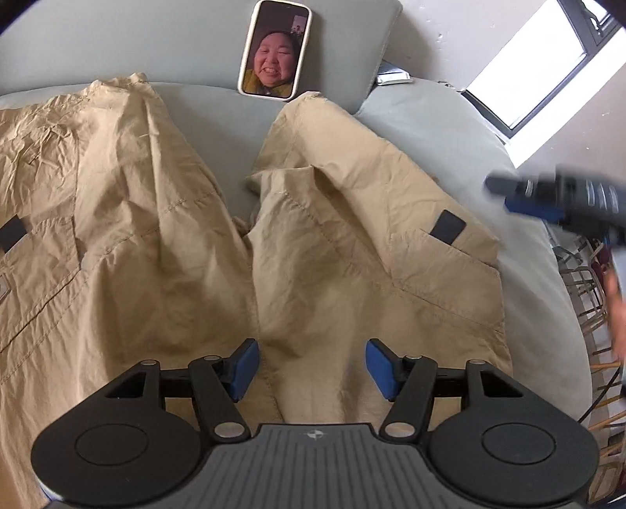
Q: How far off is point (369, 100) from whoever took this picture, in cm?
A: 41.1 centimetres from the camera.
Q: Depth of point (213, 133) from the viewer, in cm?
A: Point (213, 133) sits about 27.8 centimetres away.
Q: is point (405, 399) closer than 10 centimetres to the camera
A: yes
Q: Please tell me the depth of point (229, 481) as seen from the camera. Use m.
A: Roughly 0.043 metres.
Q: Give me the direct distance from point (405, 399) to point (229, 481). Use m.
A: Somewhere around 0.050 metres.
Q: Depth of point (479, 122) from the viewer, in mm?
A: Point (479, 122) sits about 426 millimetres away.
